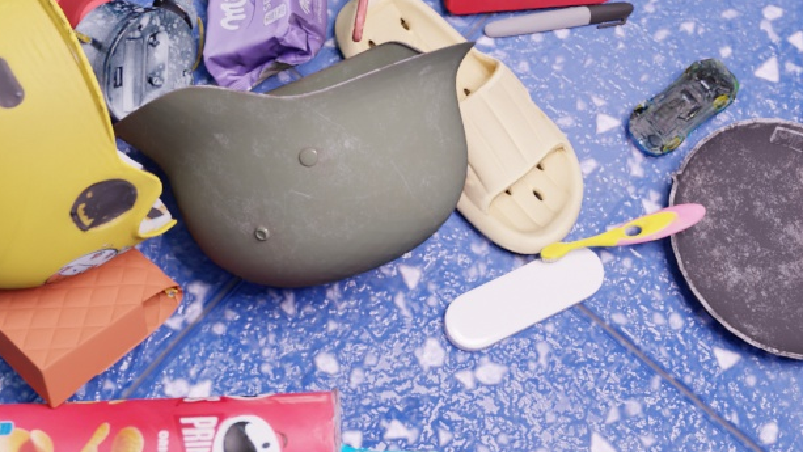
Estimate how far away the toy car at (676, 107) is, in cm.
101.1
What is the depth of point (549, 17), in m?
1.03
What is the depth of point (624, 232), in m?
0.92
